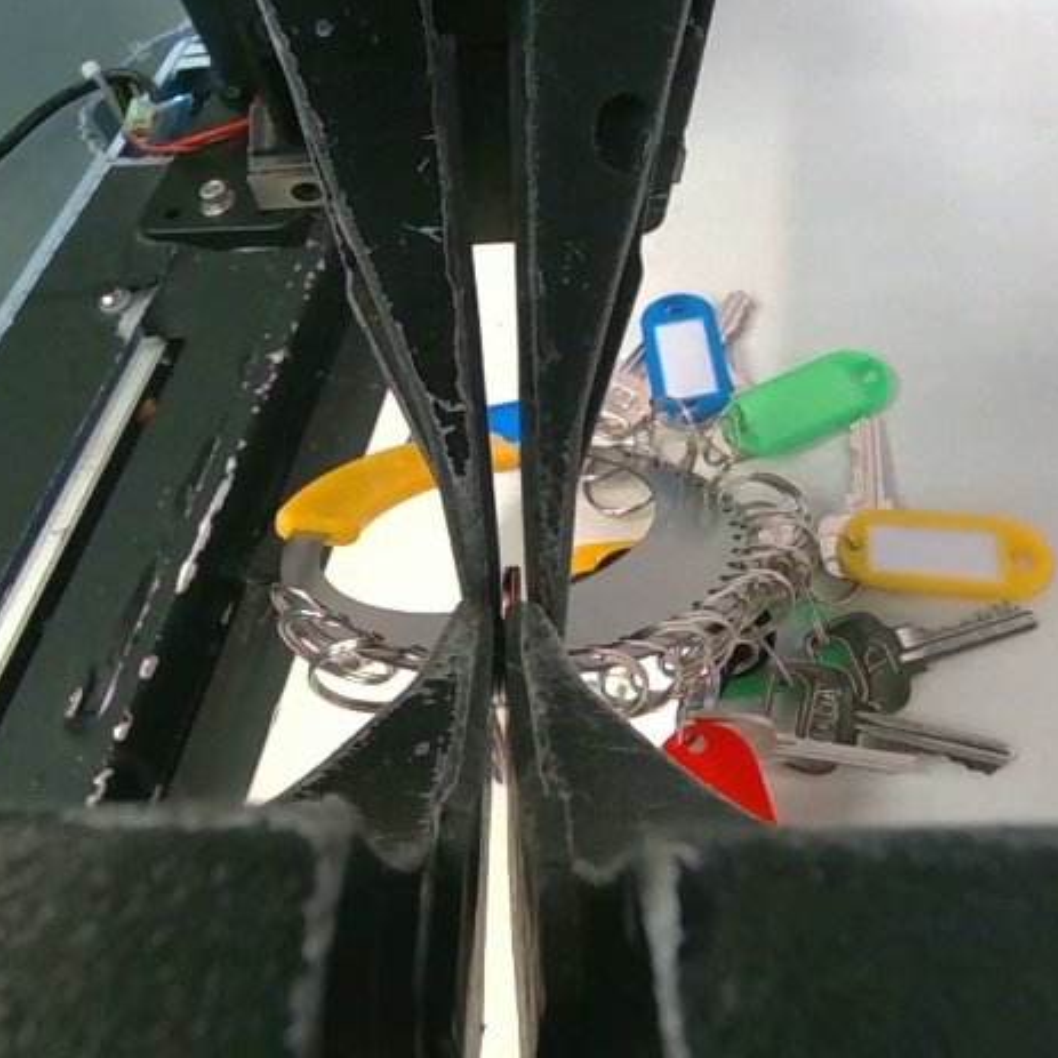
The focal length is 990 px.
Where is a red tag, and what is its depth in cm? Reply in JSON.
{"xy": [707, 748], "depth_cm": 20.3}
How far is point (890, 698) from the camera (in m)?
0.223
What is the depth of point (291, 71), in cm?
12.0
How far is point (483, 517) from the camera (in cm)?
14.7
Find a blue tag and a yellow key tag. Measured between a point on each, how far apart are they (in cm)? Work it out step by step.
Blue tag: pixel (682, 316), depth ≈ 28.1 cm
Yellow key tag: pixel (910, 549), depth ≈ 24.2 cm
Offset across the image ≈ 8.2 cm
Depth offset = 28.1 - 24.2 = 3.9 cm
Total distance = √(offset across the image² + depth offset²) = √(8.2² + 3.9²) = 9.1 cm
